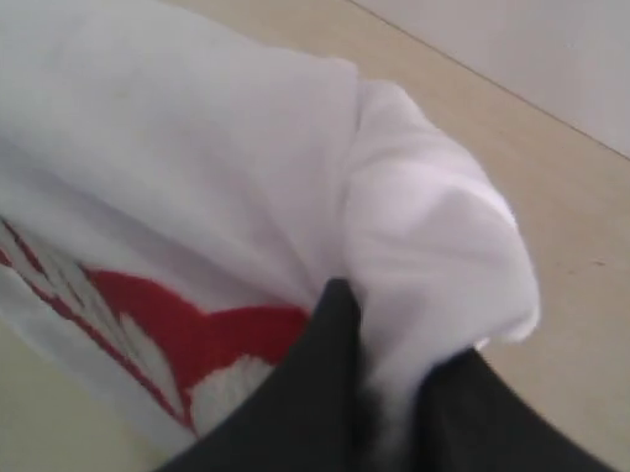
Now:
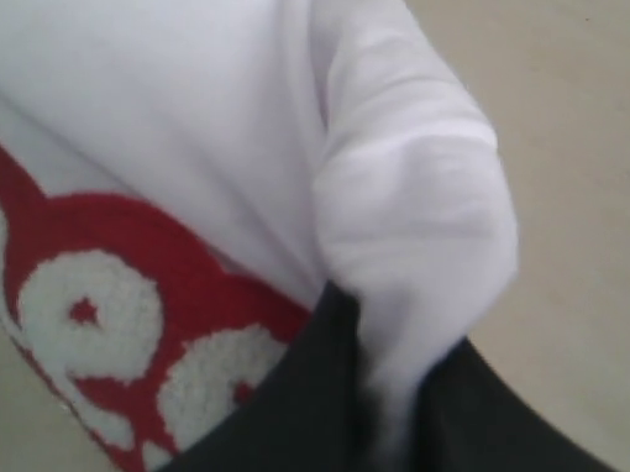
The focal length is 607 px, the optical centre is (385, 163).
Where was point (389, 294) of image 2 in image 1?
moved
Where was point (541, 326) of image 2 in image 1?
hidden
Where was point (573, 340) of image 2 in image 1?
hidden
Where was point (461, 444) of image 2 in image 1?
on the gripper
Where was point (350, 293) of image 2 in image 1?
on the gripper
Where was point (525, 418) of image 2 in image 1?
on the gripper
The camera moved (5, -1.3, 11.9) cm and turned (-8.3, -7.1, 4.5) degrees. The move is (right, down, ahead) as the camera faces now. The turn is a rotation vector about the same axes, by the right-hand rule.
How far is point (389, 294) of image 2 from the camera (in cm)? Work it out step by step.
Same point in image 1: it moved, so can't triangulate
Estimated depth ≈ 10.5 cm
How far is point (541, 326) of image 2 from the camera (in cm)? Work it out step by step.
Same point in image 1: hidden, so can't triangulate
Estimated depth ≈ 41.6 cm
